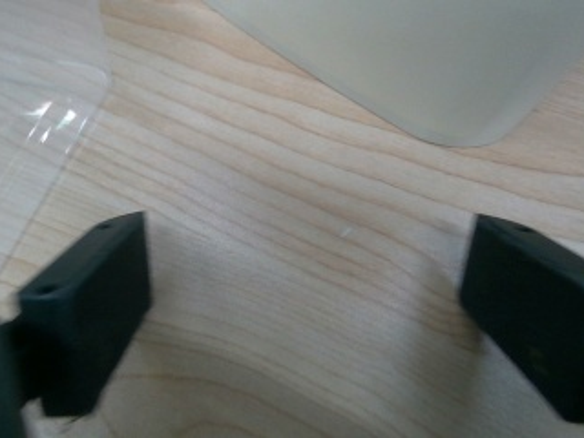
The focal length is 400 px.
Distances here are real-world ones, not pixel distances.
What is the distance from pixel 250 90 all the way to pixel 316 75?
0.076ft

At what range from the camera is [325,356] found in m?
0.096

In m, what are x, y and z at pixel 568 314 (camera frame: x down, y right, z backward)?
(0.015, 0.044, -0.066)

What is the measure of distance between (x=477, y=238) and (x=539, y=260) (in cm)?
1.6

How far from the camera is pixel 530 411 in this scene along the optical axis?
93 mm

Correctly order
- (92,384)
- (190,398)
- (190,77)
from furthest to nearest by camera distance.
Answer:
(190,77)
(190,398)
(92,384)

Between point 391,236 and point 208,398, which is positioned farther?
point 391,236

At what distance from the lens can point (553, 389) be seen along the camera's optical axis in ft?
0.224

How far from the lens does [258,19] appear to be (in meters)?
0.142

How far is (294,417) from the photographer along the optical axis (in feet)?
0.296

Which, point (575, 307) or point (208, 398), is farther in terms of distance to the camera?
point (208, 398)

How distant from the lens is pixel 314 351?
0.097 m

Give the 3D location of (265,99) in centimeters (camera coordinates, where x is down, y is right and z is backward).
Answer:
(-4.0, -0.9, -13.2)

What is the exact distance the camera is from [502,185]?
12.0 centimetres

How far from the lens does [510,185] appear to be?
0.395 ft

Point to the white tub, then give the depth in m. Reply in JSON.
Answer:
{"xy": [427, 62], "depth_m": 0.133}

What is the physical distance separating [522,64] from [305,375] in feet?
0.398

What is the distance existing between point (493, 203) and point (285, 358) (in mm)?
74
